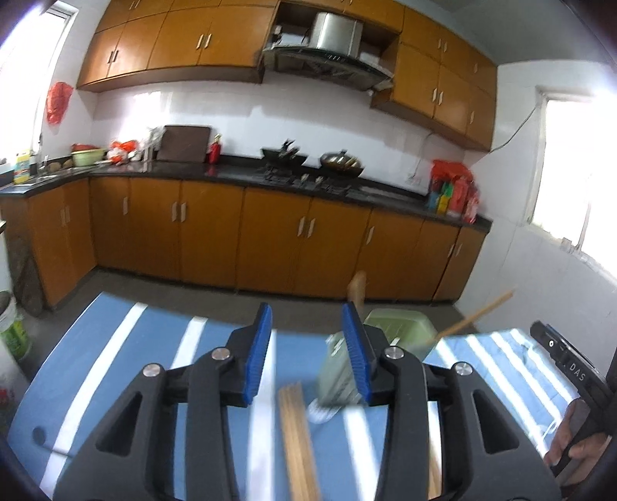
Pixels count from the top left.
| camera-to-pixel x=262, y=81 distance | 1.43 m. |
| Euclidean distance pixel x=127, y=147 to pixel x=262, y=81 | 1.19 m. |
| estimated depth of pixel x=307, y=387 | 0.32 m. |
| pixel x=127, y=147 depth estimate | 1.35 m. |
